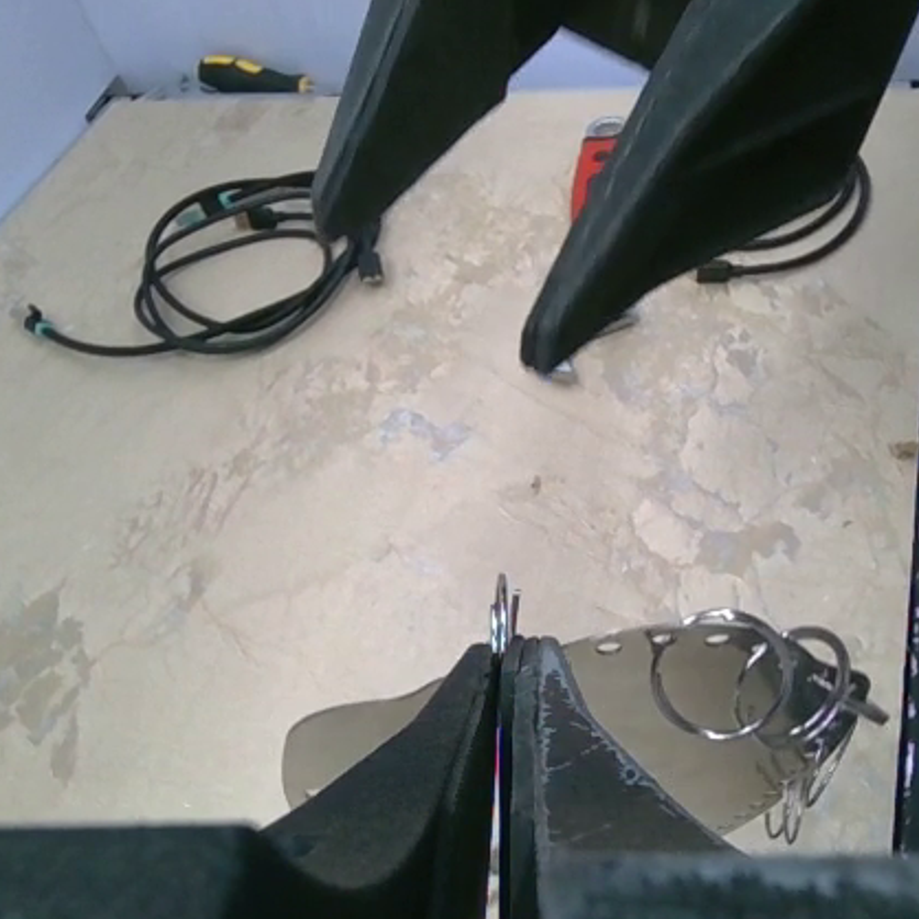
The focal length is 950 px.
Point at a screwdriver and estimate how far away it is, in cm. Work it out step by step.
Location: (231, 73)
Edges: (198, 74), (286, 74)
Apparent size = 286 − 198 = 88 px
Physical size ≈ 8.3 cm
Distance from the camera = focal length × physical size ÷ apparent size = 950 × 8.3 ÷ 88 = 89.6 cm
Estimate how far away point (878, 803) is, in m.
0.371
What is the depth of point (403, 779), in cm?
9.2
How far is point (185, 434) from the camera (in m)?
0.564
